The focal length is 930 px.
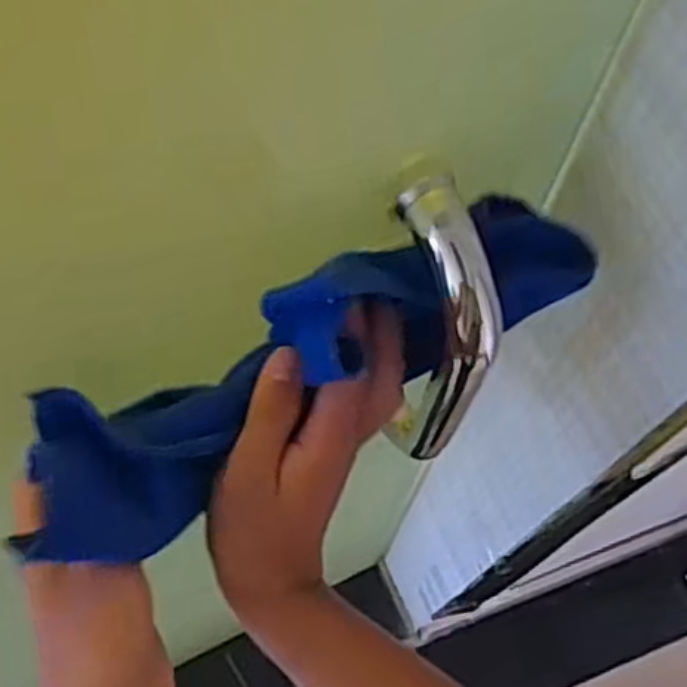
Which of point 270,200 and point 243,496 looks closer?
point 243,496

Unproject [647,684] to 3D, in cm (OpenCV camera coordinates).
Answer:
(42.2, 47.5, 129.8)

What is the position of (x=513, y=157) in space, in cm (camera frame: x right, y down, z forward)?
(11.6, -12.7, 64.3)

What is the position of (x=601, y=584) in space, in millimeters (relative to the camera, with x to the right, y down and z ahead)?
(381, 356, 1379)

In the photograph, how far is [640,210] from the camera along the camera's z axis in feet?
1.350

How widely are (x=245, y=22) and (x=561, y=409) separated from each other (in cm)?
34.5

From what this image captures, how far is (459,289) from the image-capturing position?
1.253ft

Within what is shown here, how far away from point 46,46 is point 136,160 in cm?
9.5

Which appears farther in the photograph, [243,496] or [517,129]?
[517,129]

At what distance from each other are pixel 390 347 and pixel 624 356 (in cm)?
13.2

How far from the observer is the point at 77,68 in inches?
25.02

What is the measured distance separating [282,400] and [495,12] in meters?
0.346

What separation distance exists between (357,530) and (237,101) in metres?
0.825

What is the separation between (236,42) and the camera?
2.159ft

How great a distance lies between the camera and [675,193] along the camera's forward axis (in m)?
0.382

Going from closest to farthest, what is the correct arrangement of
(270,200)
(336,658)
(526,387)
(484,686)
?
(336,658)
(526,387)
(270,200)
(484,686)

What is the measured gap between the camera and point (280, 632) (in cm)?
41.6

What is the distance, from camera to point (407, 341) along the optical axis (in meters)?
0.440

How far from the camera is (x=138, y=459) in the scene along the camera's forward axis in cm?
39.2

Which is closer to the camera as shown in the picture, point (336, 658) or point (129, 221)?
point (336, 658)

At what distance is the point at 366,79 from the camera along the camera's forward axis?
0.663 m

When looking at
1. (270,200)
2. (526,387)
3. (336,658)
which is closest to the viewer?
(336,658)

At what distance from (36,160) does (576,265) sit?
392mm
